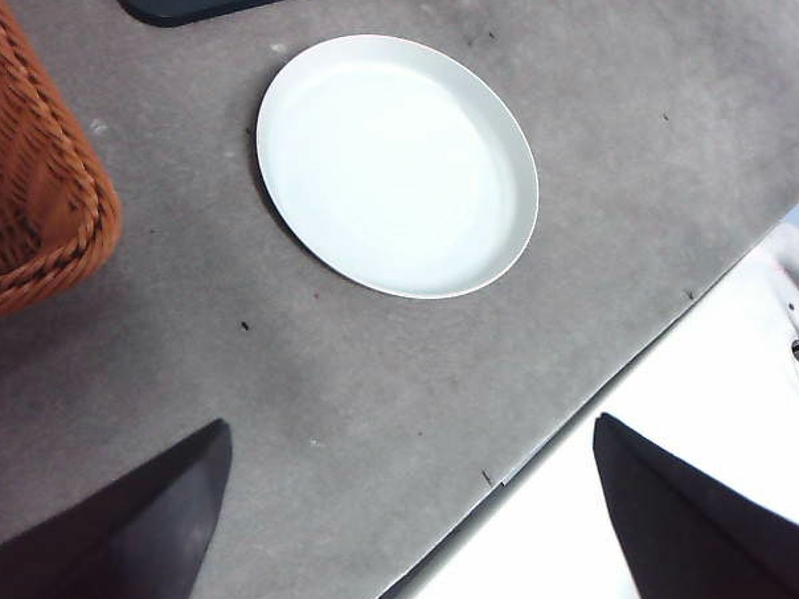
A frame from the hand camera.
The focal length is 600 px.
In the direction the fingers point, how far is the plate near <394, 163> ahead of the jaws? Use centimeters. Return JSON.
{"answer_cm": 29.1}
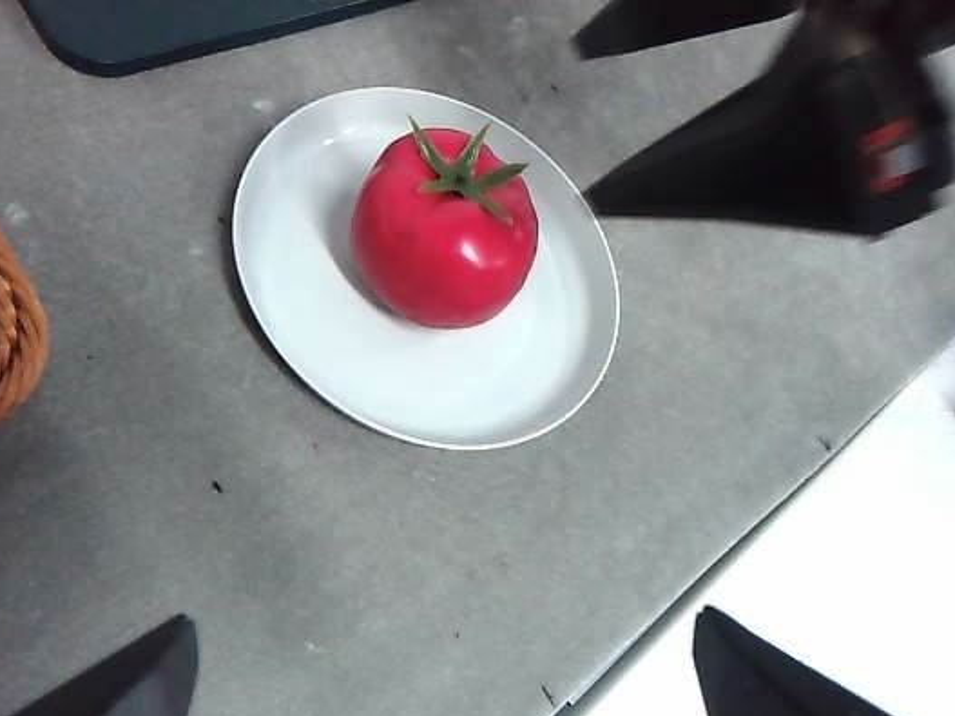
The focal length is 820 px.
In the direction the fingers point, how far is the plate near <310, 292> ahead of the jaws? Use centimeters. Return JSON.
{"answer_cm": 26.0}
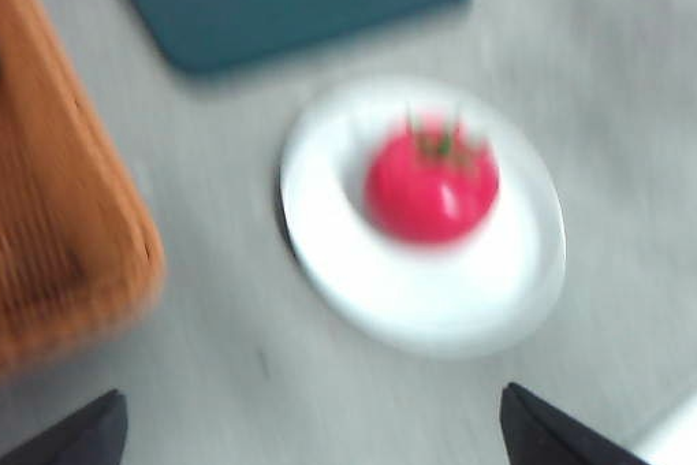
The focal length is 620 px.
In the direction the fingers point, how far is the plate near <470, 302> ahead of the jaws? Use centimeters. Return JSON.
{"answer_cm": 24.4}
